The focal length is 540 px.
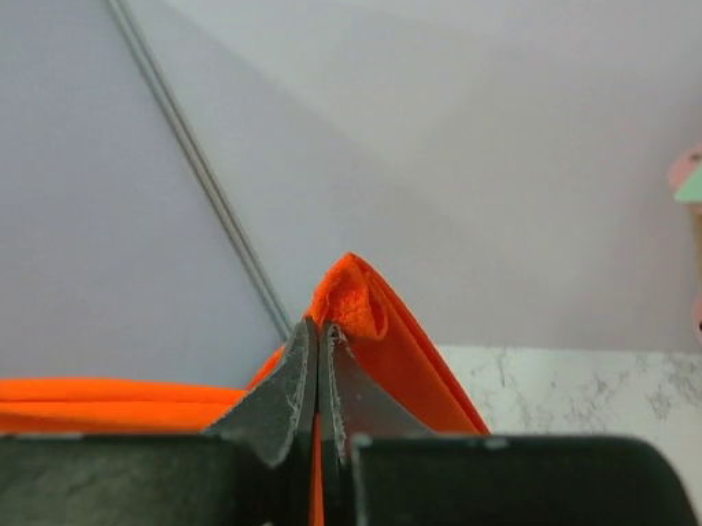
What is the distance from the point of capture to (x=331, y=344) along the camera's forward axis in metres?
0.12

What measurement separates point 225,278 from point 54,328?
367mm

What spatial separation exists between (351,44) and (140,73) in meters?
0.46

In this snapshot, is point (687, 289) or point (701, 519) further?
point (687, 289)

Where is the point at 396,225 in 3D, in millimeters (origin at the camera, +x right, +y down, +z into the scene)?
(79, -66, 943)

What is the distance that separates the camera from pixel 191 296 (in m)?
1.08

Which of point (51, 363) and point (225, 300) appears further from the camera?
point (225, 300)

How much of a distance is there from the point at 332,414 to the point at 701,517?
682mm

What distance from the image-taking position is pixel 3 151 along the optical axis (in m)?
0.81

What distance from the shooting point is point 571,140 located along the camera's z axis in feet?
2.35

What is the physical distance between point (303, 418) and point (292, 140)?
907 millimetres

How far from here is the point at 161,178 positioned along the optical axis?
103.5cm

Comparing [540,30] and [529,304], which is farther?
[529,304]

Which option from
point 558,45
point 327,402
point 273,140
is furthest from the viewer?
point 273,140

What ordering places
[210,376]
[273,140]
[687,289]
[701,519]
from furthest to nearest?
[210,376], [273,140], [687,289], [701,519]

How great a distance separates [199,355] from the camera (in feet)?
3.56

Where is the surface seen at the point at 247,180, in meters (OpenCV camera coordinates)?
(-0.208, -0.166, 1.066)

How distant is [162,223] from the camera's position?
3.383 feet

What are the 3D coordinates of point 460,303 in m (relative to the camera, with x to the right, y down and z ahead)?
(0.194, 0.072, 0.972)

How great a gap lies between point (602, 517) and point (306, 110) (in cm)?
91.5

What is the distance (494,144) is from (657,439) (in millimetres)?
442

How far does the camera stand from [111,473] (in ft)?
0.10

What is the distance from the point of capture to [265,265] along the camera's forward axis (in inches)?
46.93
